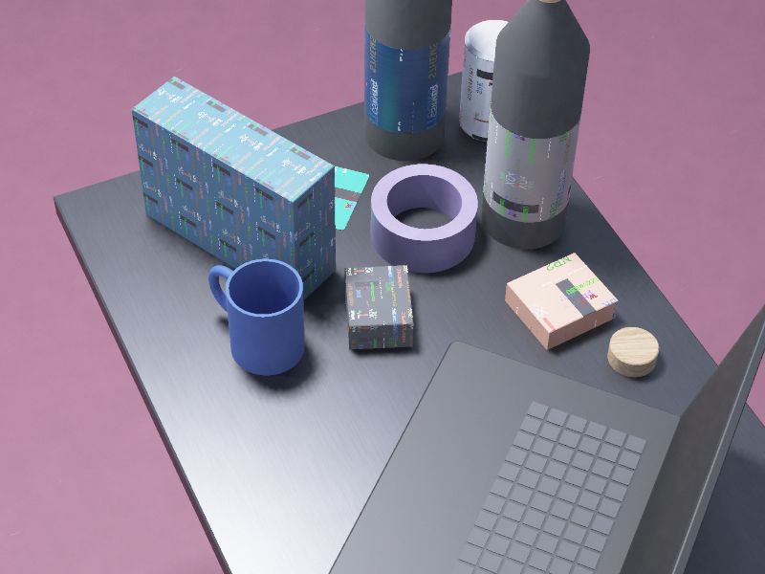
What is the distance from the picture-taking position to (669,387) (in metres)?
1.546

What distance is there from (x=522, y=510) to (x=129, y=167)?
154.8cm

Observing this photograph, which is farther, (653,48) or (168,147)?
(653,48)

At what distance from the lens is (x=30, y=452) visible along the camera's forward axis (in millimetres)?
2421

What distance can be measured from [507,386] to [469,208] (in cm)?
20.3

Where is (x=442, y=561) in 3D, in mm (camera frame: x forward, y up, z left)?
(1403, -236, -52)

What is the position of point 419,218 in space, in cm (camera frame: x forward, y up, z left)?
(168.9, 7.1, -3.8)

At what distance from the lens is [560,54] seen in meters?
1.482

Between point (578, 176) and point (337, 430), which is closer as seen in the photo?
point (337, 430)

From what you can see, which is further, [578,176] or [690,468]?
[578,176]

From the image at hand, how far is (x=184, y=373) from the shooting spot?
1.550 m

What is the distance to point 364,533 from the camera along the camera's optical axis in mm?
1420

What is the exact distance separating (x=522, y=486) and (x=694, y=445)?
179 mm

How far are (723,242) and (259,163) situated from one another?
1.378m

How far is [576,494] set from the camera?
1449mm

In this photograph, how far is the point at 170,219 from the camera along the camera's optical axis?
1.661 metres

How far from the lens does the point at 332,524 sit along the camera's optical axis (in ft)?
4.724

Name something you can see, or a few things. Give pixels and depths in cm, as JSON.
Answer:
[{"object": "mug", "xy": [267, 333], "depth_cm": 150.3}]
